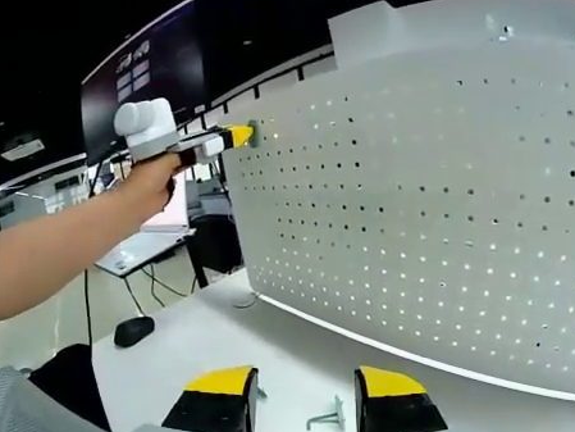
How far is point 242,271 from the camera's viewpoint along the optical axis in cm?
70.8

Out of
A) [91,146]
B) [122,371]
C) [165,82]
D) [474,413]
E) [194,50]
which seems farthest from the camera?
[91,146]

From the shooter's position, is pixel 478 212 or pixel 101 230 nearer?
pixel 478 212

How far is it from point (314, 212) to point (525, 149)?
0.887ft

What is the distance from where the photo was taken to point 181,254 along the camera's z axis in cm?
359.1

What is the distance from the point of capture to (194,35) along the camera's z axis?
53.1 centimetres

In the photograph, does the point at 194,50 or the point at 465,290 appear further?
the point at 194,50

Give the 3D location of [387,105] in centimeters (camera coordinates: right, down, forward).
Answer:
(10.0, -11.5, 24.8)

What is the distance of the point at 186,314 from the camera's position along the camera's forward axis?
52.4cm

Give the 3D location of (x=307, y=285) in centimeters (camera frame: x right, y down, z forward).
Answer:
(3.2, 11.0, 42.1)

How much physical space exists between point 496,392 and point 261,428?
28.6cm

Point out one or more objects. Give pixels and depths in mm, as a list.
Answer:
- table (259, 349): 389 mm
- white perforated mounting plate (477, 198): 206 mm

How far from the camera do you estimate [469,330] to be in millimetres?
233

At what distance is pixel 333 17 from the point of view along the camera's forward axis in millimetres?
2505

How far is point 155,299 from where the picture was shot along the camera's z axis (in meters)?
2.35

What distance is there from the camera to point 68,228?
23.2 centimetres

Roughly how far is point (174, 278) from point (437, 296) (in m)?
2.96

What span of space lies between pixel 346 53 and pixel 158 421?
10.571 ft
